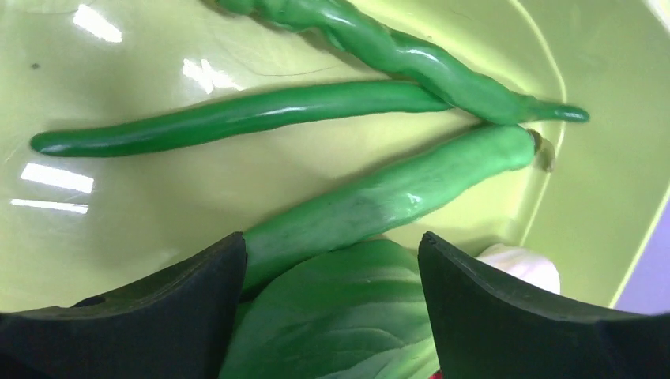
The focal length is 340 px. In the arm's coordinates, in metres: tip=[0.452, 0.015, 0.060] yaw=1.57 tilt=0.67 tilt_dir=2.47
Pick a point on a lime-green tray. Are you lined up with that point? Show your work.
Lime-green tray: at (118, 70)
Where the gripper would land if it went straight down: (325, 231)
Error right in the image ≈ -0.069 m
Error up in the image ≈ 0.069 m
Image right, in the arm's axes = (cos(yaw), sin(yaw)) = (cos(1.57), sin(1.57)) = (0.001, 1.000)
Image up, in the arm's axes = (-sin(yaw), cos(yaw)) = (-1.000, 0.001)
Move = error right × image right + error up × image up = -0.069 × (0.001, 1.000) + 0.069 × (-1.000, 0.001) = (-0.069, -0.069) m
Target = tip + move = (0.452, 0.015) + (-0.069, -0.069) = (0.383, -0.054) m
Length of the move = √((-0.069)² + (-0.069)²) = 0.098 m
Lined up (within 0.02 m)? 0.098 ≥ 0.02, so no
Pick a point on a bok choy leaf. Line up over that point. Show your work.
Bok choy leaf: at (348, 317)
Where the gripper would land if it went straight down: (325, 231)
Error right in the image ≈ -0.008 m (measured in the arm's xy plane; from this camera angle, the point appears right of the landing spot)
Error up in the image ≈ -0.018 m
Image right, in the arm's axes = (cos(yaw), sin(yaw)) = (cos(1.57), sin(1.57)) = (0.001, 1.000)
Image up, in the arm's axes = (-sin(yaw), cos(yaw)) = (-1.000, 0.001)
Move = error right × image right + error up × image up = -0.008 × (0.001, 1.000) + (-0.018) × (-1.000, 0.001) = (0.018, -0.008) m
Target = tip + move = (0.452, 0.015) + (0.018, -0.008) = (0.470, 0.007) m
Length of the move = √(0.018² + (-0.008)²) = 0.01970 m
Lined up already (within 0.02 m)? 0.01970 < 0.02, so yes
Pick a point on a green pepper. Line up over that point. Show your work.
Green pepper: at (394, 193)
Where the gripper would land if it went straight down: (325, 231)
Error right in the image ≈ 0.040 m
Error up in the image ≈ 0.009 m
Image right, in the arm's axes = (cos(yaw), sin(yaw)) = (cos(1.57), sin(1.57)) = (0.001, 1.000)
Image up, in the arm's axes = (-sin(yaw), cos(yaw)) = (-1.000, 0.001)
Move = error right × image right + error up × image up = 0.040 × (0.001, 1.000) + 0.009 × (-1.000, 0.001) = (-0.009, 0.040) m
Target = tip + move = (0.452, 0.015) + (-0.009, 0.040) = (0.443, 0.055) m
Length of the move = √((-0.009)² + 0.040²) = 0.041 m
Lined up already (within 0.02 m)? 0.041 ≥ 0.02, so no
